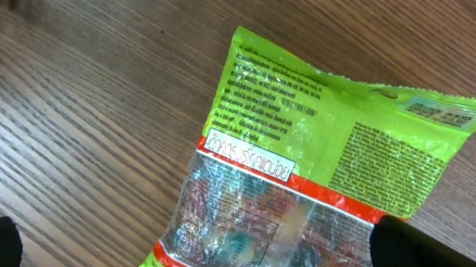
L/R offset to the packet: Right 2.7 inches.
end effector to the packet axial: 3.5 inches.
